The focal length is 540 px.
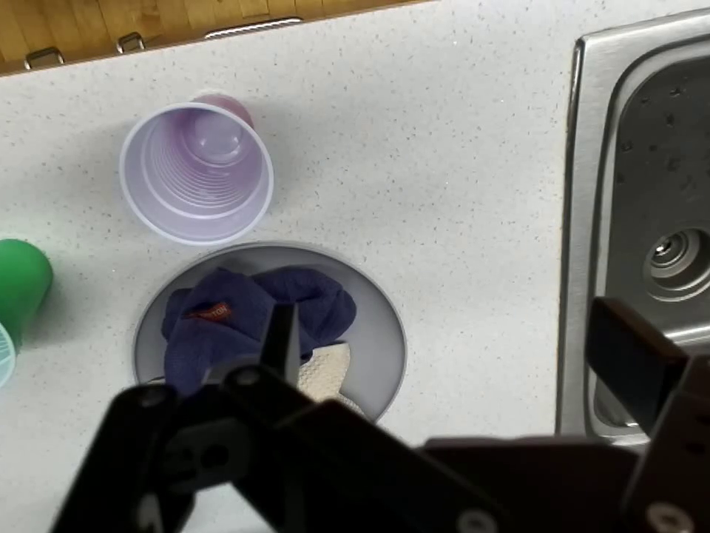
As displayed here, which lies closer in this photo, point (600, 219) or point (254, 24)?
point (254, 24)

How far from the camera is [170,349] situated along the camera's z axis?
17.79 inches

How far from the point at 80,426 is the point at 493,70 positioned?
525 millimetres

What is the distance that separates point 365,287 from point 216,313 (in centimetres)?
14.3

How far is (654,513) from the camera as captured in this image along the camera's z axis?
0.232 feet

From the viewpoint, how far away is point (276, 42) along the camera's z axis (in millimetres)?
407

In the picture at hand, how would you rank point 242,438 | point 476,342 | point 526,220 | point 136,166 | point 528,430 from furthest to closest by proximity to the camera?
1. point 528,430
2. point 476,342
3. point 526,220
4. point 136,166
5. point 242,438

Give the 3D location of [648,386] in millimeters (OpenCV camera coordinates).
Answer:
(70, 28, 131)

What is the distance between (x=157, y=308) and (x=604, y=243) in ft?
1.398

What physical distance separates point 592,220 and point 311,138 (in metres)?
0.274

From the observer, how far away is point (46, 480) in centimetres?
58.3

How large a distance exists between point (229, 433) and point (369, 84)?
372 millimetres

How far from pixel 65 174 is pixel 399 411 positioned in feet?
1.323

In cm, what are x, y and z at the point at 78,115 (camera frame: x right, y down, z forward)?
(-21.5, -11.7, 41.4)

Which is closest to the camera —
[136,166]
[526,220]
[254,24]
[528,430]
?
[136,166]

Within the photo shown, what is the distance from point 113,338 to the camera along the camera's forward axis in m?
0.510

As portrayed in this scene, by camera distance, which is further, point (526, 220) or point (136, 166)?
point (526, 220)

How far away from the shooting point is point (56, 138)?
41.9 cm

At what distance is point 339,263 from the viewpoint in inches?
19.26

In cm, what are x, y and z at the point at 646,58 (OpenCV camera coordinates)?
(23.8, -17.1, 44.6)

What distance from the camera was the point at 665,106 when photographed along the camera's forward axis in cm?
59.9

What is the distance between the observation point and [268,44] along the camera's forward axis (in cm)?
40.6

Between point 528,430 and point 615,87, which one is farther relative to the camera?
point 528,430
